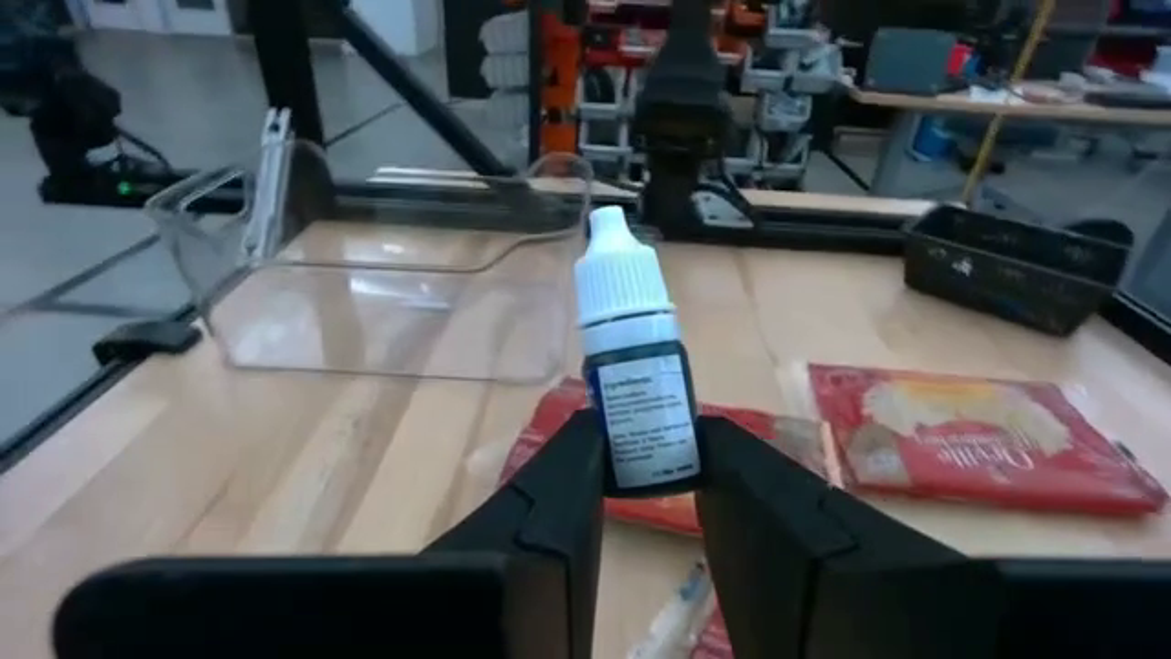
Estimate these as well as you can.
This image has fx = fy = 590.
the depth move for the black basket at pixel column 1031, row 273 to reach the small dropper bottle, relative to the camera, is closer
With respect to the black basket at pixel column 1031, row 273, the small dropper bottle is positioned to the left in the frame.
